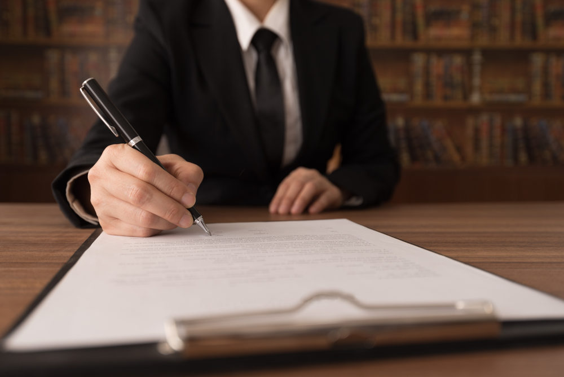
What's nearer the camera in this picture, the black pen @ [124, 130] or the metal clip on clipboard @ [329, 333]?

The metal clip on clipboard.

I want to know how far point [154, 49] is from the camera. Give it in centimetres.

Roughly 62.4 centimetres.

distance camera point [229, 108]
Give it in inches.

Roughly 24.4 inches.

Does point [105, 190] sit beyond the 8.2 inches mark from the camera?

Yes.

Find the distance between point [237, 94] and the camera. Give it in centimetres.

Roughly 62.1 centimetres.

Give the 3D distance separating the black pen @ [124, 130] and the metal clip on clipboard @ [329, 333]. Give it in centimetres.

Roughly 22.2 centimetres.

